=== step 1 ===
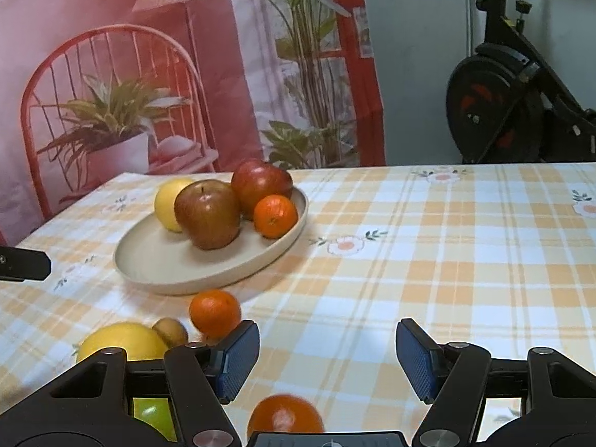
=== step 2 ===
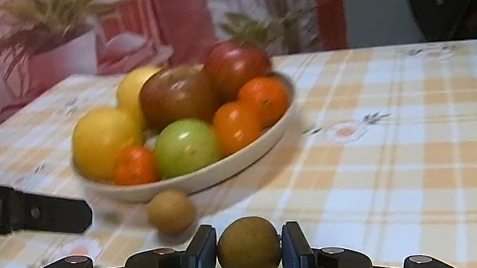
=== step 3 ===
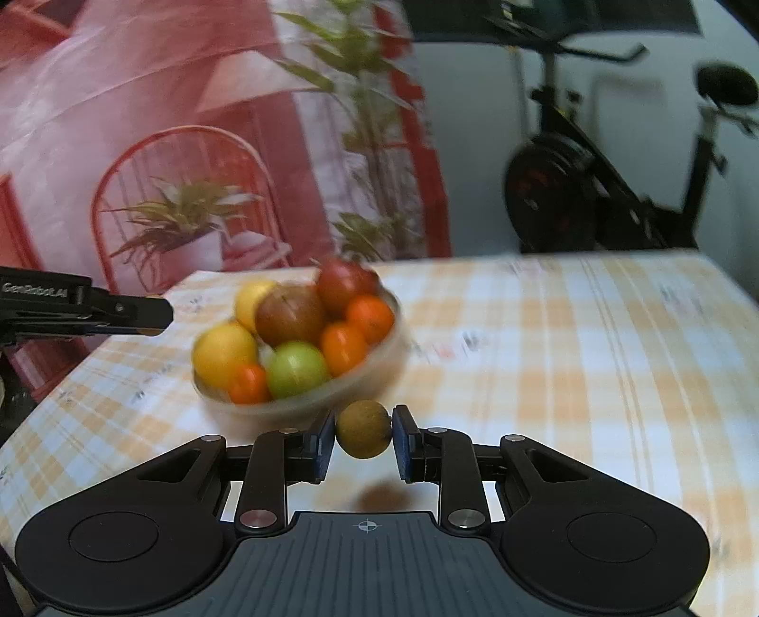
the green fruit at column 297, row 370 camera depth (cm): 23
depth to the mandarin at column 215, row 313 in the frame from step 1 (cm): 24
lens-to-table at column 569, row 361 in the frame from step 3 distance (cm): 23
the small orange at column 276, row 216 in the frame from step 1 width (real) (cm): 4
